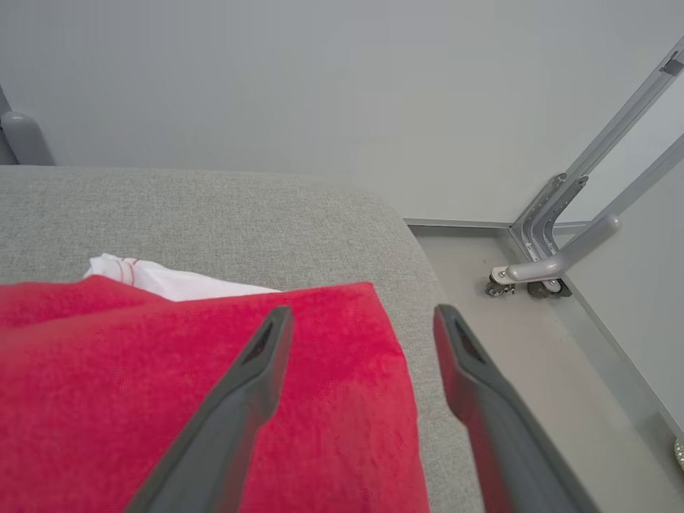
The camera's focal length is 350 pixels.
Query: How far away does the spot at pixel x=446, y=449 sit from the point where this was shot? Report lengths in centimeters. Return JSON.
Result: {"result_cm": 19.5}
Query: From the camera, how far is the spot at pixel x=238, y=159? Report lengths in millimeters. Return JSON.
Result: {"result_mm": 604}
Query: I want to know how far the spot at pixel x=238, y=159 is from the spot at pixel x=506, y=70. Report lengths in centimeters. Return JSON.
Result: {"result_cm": 46.2}
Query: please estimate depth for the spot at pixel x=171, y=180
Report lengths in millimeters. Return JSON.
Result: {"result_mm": 289}
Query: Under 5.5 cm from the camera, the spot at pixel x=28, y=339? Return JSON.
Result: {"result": false}
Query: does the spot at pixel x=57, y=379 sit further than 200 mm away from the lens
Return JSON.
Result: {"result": false}
